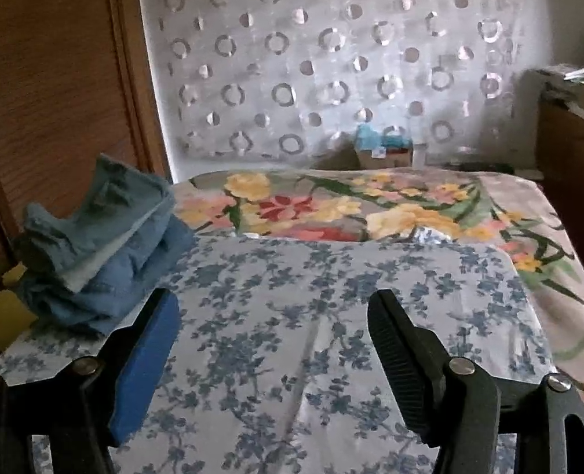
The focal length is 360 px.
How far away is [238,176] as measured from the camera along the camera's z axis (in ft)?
4.833

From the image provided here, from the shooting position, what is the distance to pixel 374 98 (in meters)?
1.919

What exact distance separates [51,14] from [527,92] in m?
2.339

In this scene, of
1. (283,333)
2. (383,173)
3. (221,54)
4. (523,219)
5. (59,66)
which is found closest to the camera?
(283,333)

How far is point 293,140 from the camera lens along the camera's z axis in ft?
6.979

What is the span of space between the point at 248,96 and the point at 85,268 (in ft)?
6.134

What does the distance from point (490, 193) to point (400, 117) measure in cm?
90.4

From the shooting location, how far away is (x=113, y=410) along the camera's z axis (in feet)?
0.219

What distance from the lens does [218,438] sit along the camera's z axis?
285mm

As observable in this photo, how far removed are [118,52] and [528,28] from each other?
211.6cm

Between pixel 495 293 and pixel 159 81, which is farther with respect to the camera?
pixel 159 81

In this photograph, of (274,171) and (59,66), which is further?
(274,171)

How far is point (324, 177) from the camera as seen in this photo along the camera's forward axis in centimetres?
144.7

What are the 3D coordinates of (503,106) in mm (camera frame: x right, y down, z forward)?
(1249, -737, 1748)

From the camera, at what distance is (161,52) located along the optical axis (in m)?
1.949

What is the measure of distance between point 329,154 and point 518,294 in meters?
1.845

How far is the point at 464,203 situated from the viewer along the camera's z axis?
1172mm

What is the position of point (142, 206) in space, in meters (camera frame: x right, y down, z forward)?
(-0.215, -0.041, 0.484)

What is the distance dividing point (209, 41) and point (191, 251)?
1.790 metres

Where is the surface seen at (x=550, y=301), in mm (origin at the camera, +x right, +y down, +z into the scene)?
(619, 166, 695)

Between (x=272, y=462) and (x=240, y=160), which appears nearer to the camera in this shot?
(x=272, y=462)

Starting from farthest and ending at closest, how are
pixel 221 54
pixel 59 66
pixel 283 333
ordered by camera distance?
1. pixel 221 54
2. pixel 59 66
3. pixel 283 333

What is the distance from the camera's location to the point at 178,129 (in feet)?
7.242
